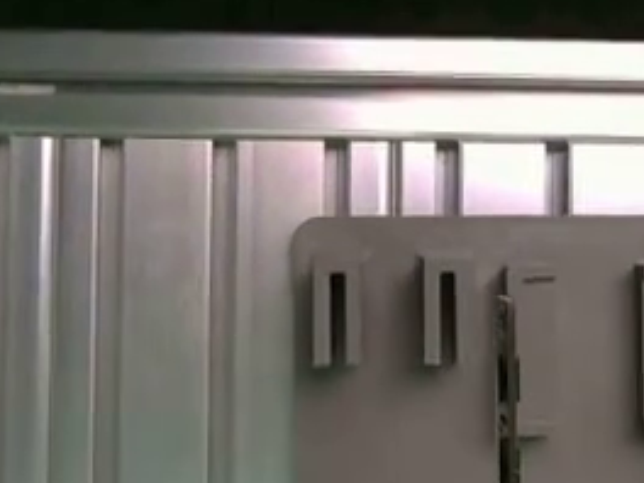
1. the depth at the spot at (x=491, y=189)? [cm]
34 cm.
2. For this image, is the spot at (x=413, y=223) less than 70 cm away from the camera? (Y/N)
Y.
3. How far back from the lens is the spot at (x=332, y=447)? [cm]
34 cm.
